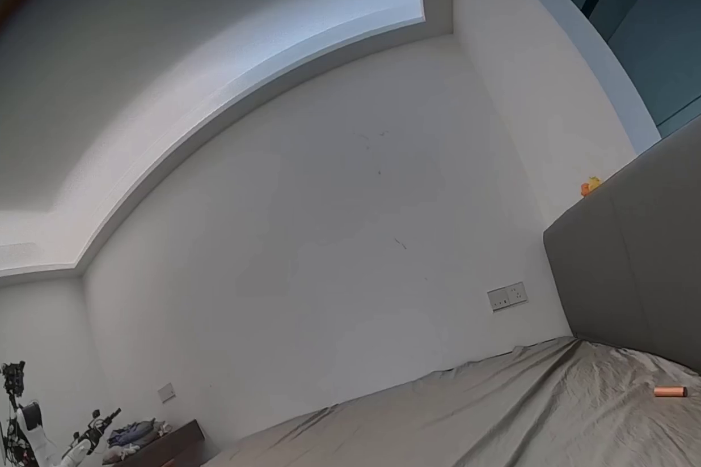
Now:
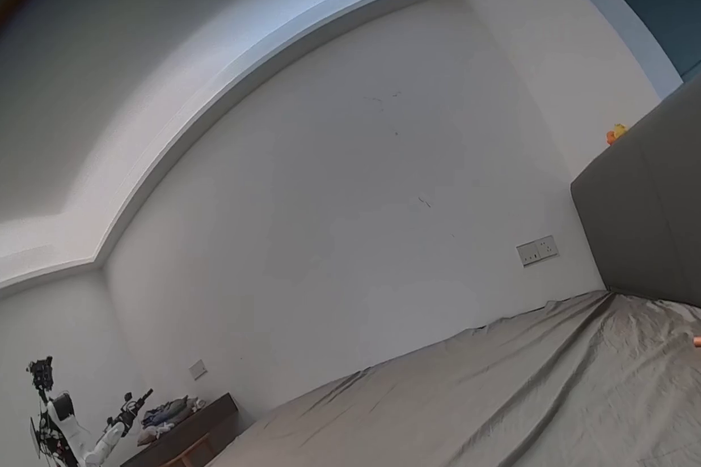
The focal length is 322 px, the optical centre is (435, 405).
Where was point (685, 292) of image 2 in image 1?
[648, 342]
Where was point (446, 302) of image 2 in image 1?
[415, 343]
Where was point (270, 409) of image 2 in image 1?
[236, 440]
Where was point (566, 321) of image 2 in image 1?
[532, 368]
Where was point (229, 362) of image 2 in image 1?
[198, 388]
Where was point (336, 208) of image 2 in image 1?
[314, 243]
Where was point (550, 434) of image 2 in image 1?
out of view
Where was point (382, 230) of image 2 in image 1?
[357, 269]
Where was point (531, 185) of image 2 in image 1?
[505, 232]
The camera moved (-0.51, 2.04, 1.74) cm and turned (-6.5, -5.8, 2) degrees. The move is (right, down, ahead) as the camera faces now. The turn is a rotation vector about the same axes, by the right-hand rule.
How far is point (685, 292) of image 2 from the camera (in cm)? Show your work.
In image 1: (648, 342)
Lens distortion: too large to triangulate
Depth ~ 63.5 cm
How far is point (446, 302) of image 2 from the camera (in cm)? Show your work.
In image 1: (415, 343)
Lens distortion: small
With the camera's turn undone = (415, 343) rotated by (6.5, 5.8, -2) degrees = (445, 304)
Shift in y = 304 - 302 = 2 px, too small to triangulate
Depth ~ 145.8 cm
